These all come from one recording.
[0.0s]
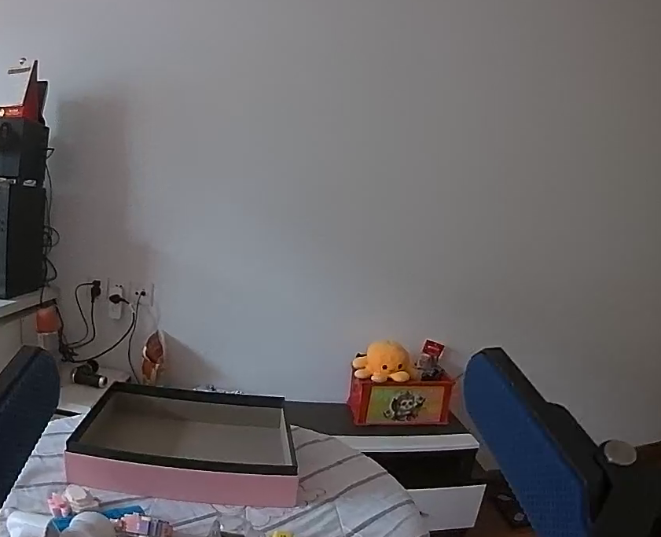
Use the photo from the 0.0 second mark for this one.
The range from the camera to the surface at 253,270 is 166 cm.
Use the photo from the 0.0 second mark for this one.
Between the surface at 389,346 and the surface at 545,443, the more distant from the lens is the surface at 389,346.
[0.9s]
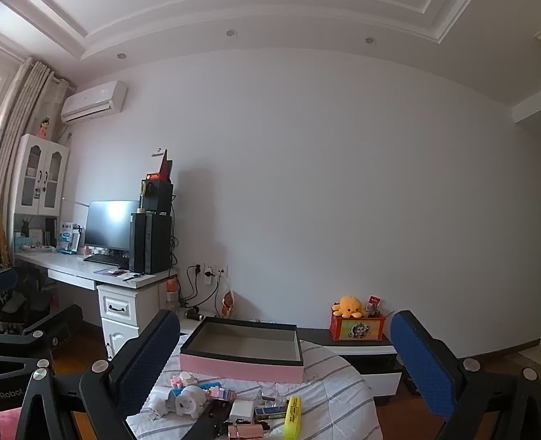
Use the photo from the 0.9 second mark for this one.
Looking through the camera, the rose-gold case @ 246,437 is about 26 cm away.
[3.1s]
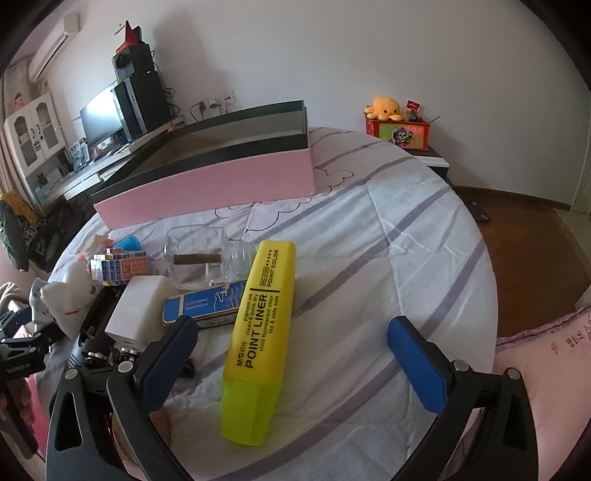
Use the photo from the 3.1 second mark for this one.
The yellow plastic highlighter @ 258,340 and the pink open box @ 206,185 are 16 cm apart.
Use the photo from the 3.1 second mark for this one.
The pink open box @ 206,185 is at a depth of 20 cm.
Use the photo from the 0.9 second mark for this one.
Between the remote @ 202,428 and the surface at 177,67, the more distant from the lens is the surface at 177,67.
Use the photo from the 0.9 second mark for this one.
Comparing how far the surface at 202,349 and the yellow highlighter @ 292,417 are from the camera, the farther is the surface at 202,349.
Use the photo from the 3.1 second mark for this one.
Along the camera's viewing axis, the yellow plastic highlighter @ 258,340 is 9 cm out.
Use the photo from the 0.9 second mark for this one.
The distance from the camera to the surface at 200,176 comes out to 173 cm.
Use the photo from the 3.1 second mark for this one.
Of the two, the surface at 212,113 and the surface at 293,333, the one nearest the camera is the surface at 293,333.
